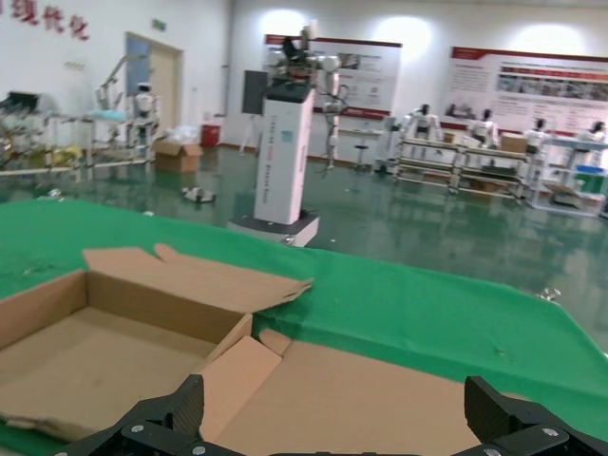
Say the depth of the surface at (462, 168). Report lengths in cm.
596.7 centimeters
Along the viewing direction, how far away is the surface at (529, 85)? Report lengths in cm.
585.7 centimeters
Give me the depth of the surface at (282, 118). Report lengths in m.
2.443 meters
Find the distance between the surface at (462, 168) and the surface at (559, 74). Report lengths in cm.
203.4 centimeters
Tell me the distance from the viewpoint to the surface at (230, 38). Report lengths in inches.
277.4 inches
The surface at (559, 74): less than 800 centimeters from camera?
Yes
